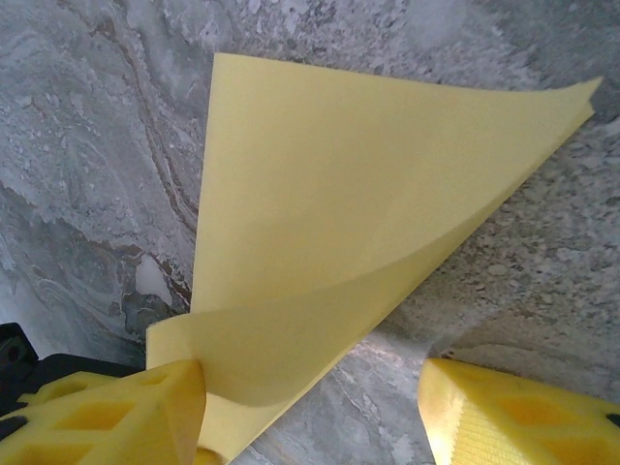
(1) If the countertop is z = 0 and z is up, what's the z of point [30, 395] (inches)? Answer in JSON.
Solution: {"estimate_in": 1.6}
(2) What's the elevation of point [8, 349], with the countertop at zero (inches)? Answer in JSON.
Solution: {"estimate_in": 1.3}
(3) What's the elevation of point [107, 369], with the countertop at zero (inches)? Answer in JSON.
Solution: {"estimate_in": 0.7}
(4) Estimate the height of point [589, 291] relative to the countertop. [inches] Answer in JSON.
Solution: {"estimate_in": 0.0}
